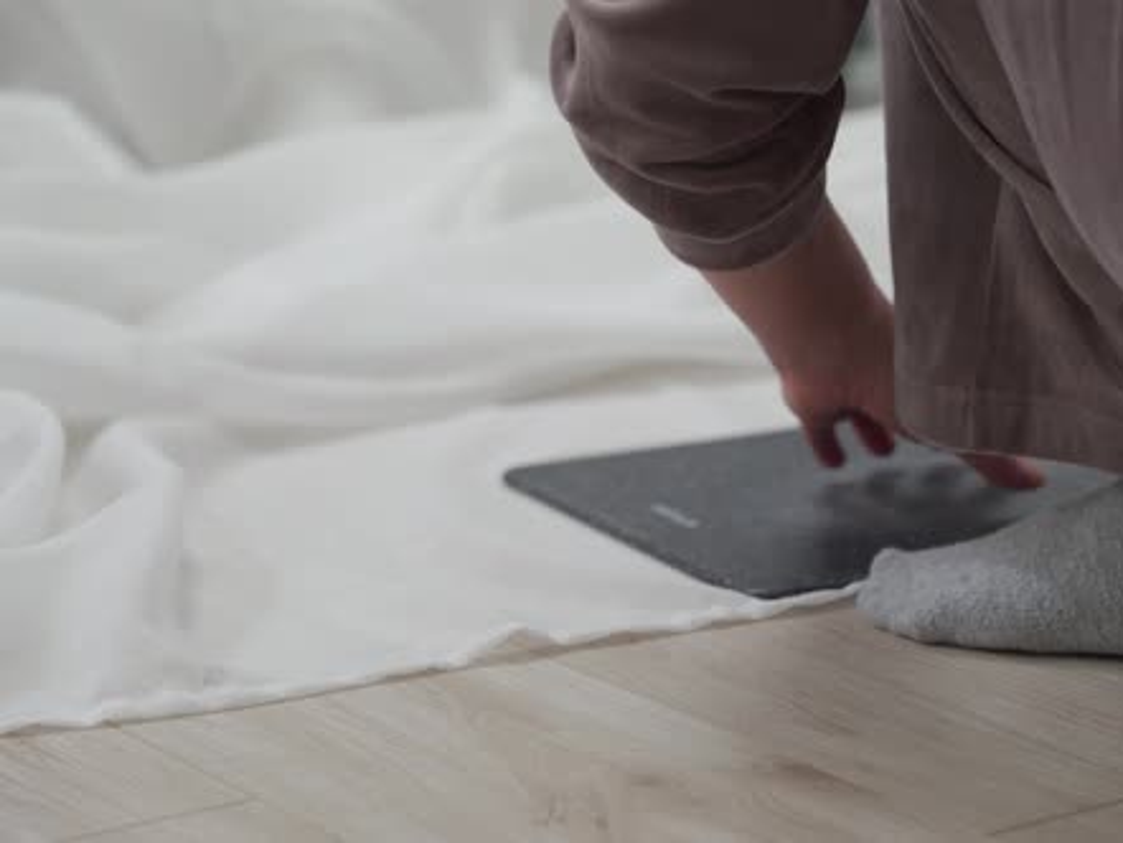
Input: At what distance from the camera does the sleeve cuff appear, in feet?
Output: ~5.1 feet
